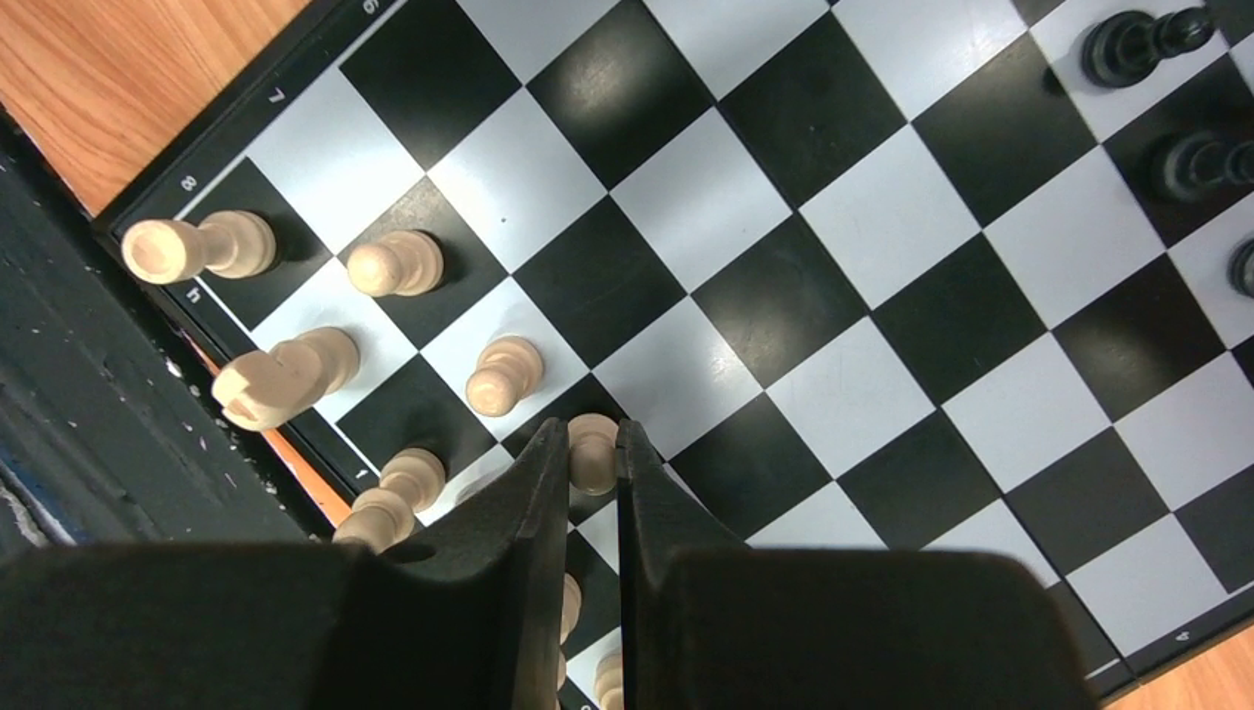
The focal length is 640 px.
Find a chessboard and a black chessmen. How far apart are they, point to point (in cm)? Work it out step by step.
Chessboard: pixel (824, 243), depth ≈ 15.3 cm
Black chessmen: pixel (1204, 163), depth ≈ 13.9 cm
Difference across the image ≈ 8.1 cm
Depth difference = 15.3 − 13.9 = 1.4 cm
Total distance = √(difference across the image² + depth difference²) = √(8.1² + 1.4²) = 8.2 cm
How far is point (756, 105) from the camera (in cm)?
14.7
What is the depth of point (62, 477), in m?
0.192
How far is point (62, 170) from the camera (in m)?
0.172
